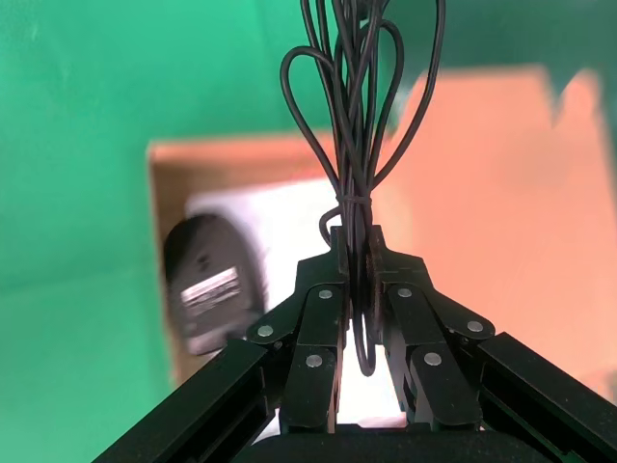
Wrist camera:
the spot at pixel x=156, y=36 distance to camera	33.2 cm
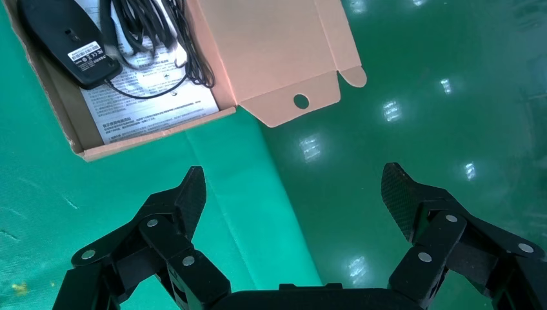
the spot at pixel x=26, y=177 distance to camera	29.2 cm
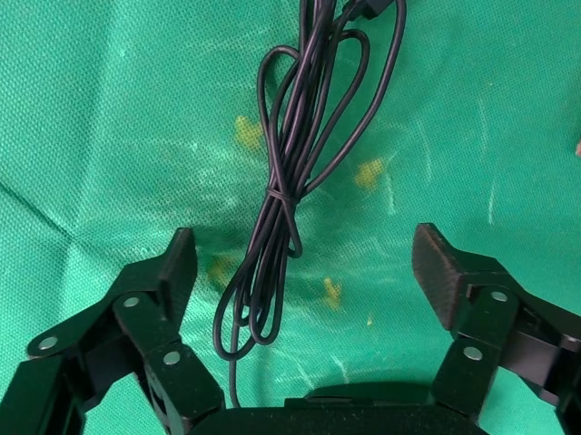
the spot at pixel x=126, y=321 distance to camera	9.7 cm
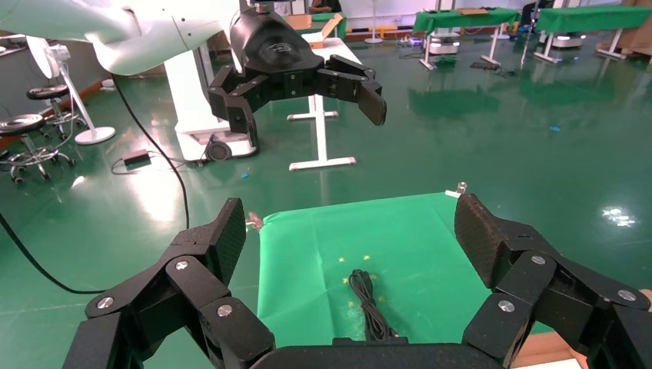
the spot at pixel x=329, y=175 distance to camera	225.4 cm
